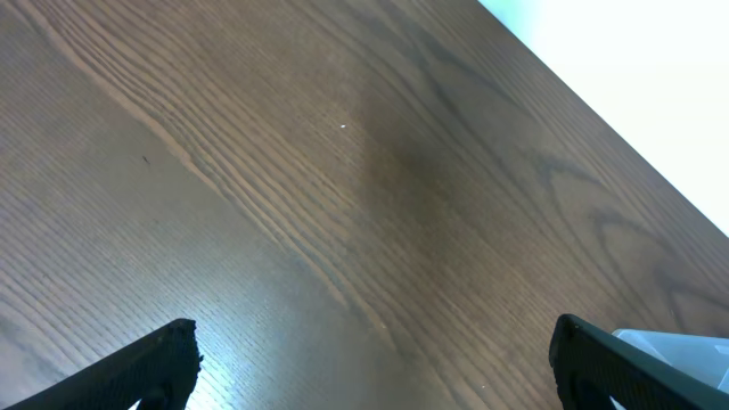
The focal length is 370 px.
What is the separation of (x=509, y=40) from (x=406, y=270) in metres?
0.30

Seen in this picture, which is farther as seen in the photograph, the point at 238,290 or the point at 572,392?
the point at 238,290

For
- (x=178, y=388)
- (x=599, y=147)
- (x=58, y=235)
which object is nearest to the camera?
(x=178, y=388)

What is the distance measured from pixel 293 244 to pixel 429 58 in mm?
250

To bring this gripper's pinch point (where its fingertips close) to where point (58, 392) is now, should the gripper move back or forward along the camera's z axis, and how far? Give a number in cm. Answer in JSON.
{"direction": "back", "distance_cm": 3.5}

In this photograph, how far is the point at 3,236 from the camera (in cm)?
30.4

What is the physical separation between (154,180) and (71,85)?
4.49 inches

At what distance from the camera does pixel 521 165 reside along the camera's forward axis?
0.41 meters

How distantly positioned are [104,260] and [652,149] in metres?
0.58

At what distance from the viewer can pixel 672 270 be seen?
43.0 cm

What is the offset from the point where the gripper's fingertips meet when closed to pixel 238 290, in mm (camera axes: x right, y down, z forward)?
(-115, 43, 238)

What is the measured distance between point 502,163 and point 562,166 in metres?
0.07

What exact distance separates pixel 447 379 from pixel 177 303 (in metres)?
0.26

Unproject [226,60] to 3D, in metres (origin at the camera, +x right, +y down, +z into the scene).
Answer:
(-0.139, -0.143, 0.364)

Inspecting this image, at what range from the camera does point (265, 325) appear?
334 mm

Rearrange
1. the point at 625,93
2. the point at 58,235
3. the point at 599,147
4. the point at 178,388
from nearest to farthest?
the point at 178,388
the point at 58,235
the point at 625,93
the point at 599,147

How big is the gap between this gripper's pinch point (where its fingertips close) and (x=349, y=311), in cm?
26.4

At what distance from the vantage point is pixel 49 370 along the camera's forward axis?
0.972ft

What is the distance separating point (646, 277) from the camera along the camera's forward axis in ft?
1.38

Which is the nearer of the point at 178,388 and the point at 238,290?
the point at 178,388

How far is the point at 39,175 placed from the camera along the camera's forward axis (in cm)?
31.6

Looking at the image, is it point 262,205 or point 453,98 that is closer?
point 262,205

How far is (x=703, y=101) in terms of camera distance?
0.34 metres

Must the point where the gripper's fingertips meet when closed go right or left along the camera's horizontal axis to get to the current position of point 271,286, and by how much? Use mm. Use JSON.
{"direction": "left", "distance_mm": 86}

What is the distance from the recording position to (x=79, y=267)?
31.1 cm

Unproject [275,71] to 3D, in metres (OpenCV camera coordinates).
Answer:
(-0.092, -0.136, 0.372)

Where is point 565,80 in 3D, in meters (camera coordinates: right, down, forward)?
(0.235, -0.148, 0.433)
